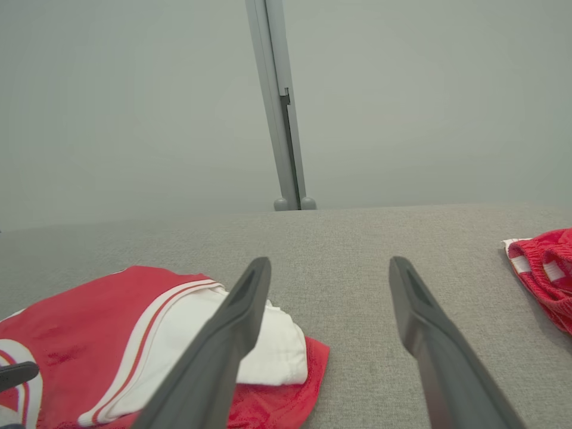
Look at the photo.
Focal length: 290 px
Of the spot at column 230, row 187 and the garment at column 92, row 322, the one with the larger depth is the spot at column 230, row 187.
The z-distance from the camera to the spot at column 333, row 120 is 69.7 centimeters.
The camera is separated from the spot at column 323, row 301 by 26.8 centimeters.
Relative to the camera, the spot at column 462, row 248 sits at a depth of 31.2 centimeters.
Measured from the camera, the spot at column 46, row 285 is 37.2 centimeters away.
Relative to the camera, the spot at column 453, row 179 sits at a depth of 70.1 centimeters.
